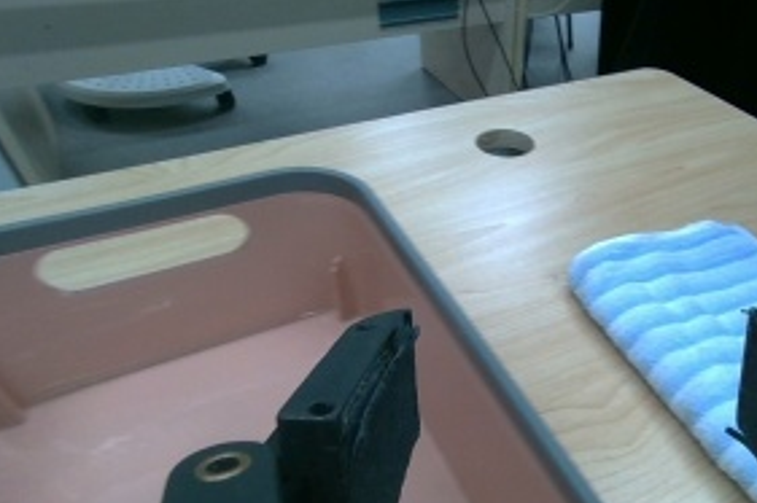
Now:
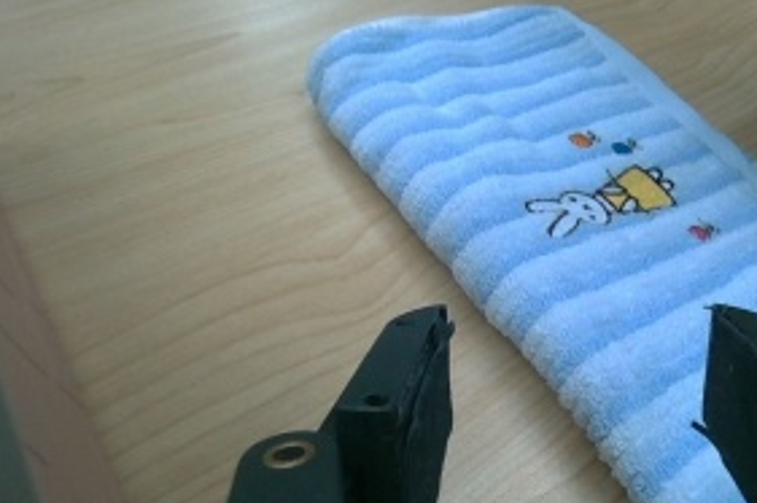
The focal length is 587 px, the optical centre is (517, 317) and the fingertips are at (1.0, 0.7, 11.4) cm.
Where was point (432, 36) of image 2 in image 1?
[656, 248]
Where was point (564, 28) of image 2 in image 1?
[745, 245]
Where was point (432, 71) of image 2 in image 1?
[659, 274]
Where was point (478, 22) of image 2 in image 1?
[684, 237]
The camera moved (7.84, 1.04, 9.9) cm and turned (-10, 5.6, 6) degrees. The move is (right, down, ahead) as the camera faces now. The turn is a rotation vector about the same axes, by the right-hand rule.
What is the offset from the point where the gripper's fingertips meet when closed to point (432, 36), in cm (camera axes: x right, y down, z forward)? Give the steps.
Match in image 1: (656, 248)
Lens distortion: small
With the camera's turn undone = (656, 248) rotated by (10, -5.6, -6) degrees = (587, 131)
Shift in x = 587 − 432 = 155 px
Pixels from centre = 587 − 517 = 70 px
Depth = (focal length × move right − pixels from centre × move ahead) / shift = (587 × 7.84 − 70 × 9.9) / 155 = (4602.08 − 693) / 155 = 3909.08 / 155 = 25.2 cm
Right of the camera = (x − centre x) × depth / focal length = (432 − 517) × 25.2 / 587 = -3.6 cm
Down from the camera = (y − centre y) × depth / focal length = (36 − 317) × 25.2 / 587 = -12.1 cm
From the fingertips = (right, down, depth) − fingertips = (-3.6, -12.1, 25.2) − (1.0, 0.7, 11.4) = (-4.6, -12.8, 13.8) cm
Between the fingers? no
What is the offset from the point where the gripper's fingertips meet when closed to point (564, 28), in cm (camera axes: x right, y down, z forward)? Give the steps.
Match in image 1: (745, 245)
Lens distortion: small
With the camera's turn undone = (745, 245) rotated by (10, -5.6, -6) degrees = (675, 121)
Shift in x = 675 − 564 = 111 px
Pixels from centre = 675 − 517 = 158 px
Depth = (focal length × move right − pixels from centre × move ahead) / shift = (587 × 7.84 − 158 × 9.9) / 111 = (4602.08 − 1564.2) / 111 = 3037.88 / 111 = 27.4 cm
Right of the camera = (x − centre x) × depth / focal length = (564 − 517) × 27.4 / 587 = 2.2 cm
Down from the camera = (y − centre y) × depth / focal length = (28 − 317) × 27.4 / 587 = -13.5 cm
From the fingertips = (right, down, depth) − fingertips = (2.2, -13.5, 27.4) − (1.0, 0.7, 11.4) = (1.2, -14.2, 16.0) cm
Between the fingers? no
